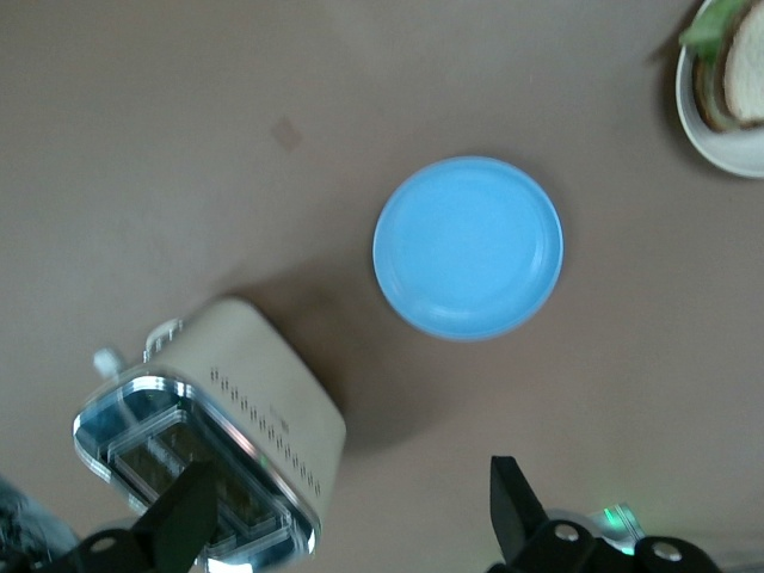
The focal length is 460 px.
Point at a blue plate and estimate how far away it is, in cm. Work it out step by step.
Position in the image: (468, 238)
Endpoints: (374, 248), (562, 248)
Apparent size = 562 − 374 = 188 px
Physical size ≈ 19.9 cm
Depth = focal length × physical size / apparent size = 460 × 19.9 / 188 = 48.7 cm
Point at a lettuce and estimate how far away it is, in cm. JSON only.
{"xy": [704, 36], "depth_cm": 39.0}
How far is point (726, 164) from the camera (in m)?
0.442
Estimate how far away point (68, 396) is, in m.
0.642
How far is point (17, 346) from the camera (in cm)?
61.6
